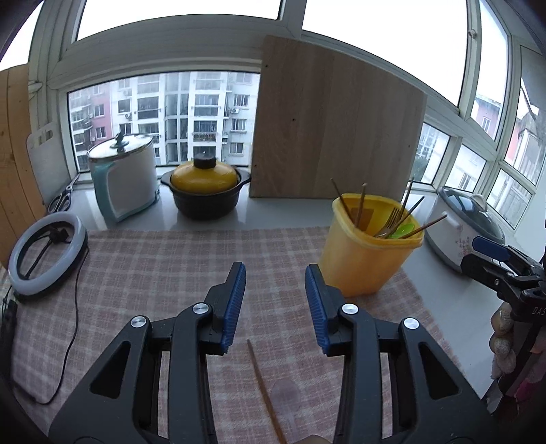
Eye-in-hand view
Q: the depth at the surface at (145, 280) (cm)? No need to be exact. Answer in JSON.
A: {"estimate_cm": 29}
Q: Report the depth value at the surface at (239, 370). [cm] No need to be exact. Answer in JSON.
A: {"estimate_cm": 21}
Q: I need to know which is nearer the camera, the surface at (120, 252) or the surface at (136, 284). Answer in JSON.
A: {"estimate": "surface at (136, 284)"}
Q: quick q: the surface at (212, 301) farther from cam than the surface at (319, 114)? Answer in JSON.
A: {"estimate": false}
Q: Give the depth of the surface at (162, 275) relative to the camera. [cm] No need to be exact. Answer in JSON.
A: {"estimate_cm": 30}
Q: If you stretched a string from the surface at (120, 252) straight to the surface at (162, 275), how long would it be (cm)? No need to be exact. Answer in JSON.
A: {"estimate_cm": 11}
